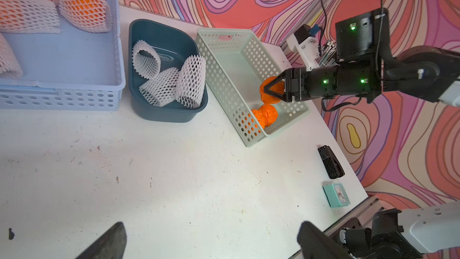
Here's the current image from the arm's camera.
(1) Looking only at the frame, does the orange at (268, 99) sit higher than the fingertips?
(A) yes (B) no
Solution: (A) yes
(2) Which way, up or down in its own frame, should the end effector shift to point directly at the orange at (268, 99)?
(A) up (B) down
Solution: (B) down
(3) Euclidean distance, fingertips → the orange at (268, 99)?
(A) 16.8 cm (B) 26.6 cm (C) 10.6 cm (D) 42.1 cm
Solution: (D) 42.1 cm
